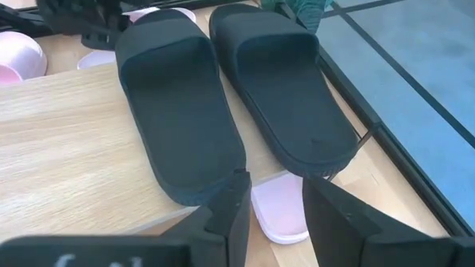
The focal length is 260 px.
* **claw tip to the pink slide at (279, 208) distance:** 24 cm
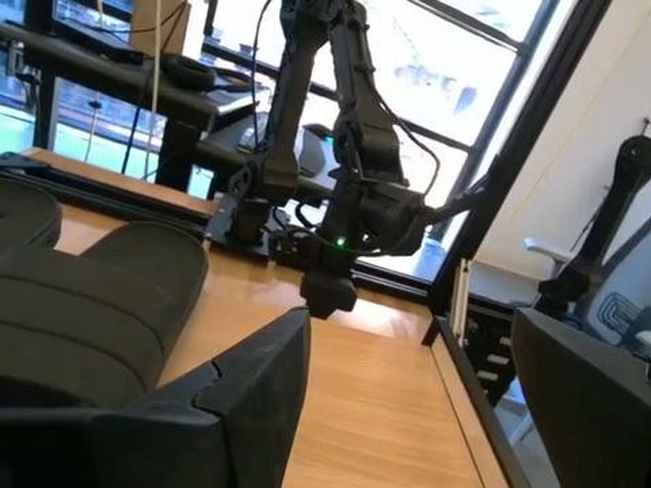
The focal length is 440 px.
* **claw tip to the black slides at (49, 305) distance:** 18 cm
